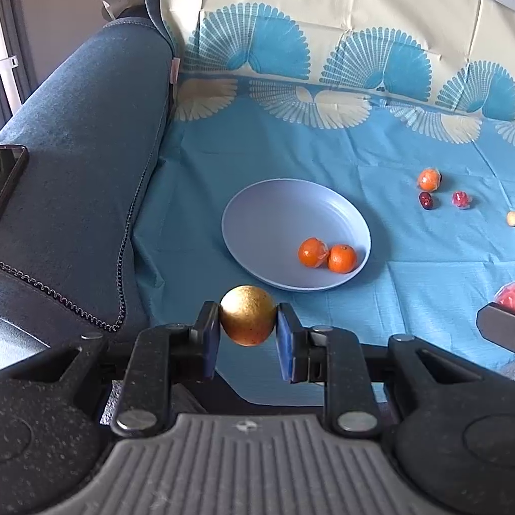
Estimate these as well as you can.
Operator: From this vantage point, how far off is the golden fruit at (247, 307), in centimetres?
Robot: 13.5
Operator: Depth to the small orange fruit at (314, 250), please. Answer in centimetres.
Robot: 45.3
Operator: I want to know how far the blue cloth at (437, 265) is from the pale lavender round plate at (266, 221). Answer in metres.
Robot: 0.254
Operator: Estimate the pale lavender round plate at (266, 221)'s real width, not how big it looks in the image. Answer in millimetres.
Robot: 197
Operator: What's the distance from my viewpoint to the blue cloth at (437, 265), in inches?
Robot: 19.1
